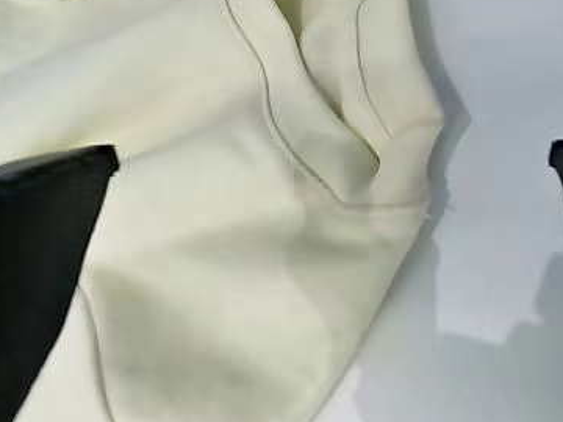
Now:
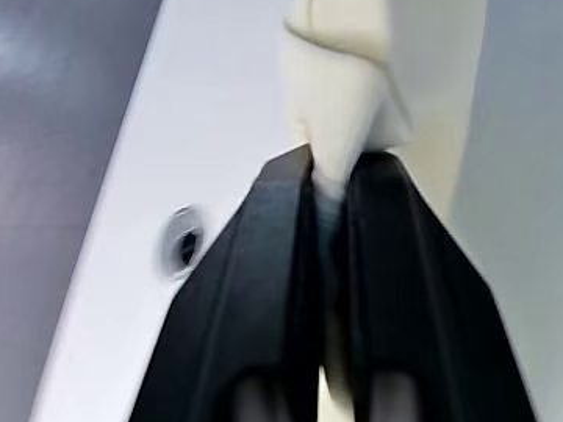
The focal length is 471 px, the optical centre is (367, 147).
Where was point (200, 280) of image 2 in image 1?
on the gripper
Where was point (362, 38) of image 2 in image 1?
moved
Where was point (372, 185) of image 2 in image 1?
on the gripper
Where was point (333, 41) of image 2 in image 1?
moved
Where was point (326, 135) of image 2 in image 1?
moved
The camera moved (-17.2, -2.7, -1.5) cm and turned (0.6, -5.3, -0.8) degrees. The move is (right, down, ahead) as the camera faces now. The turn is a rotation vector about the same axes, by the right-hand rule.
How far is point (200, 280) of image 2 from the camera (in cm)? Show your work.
Same point in image 1: it moves with the camera, so can't triangulate
Estimated depth ≈ 6.3 cm
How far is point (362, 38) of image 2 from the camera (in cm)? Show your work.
Same point in image 1: it moved, so can't triangulate
Estimated depth ≈ 8.6 cm
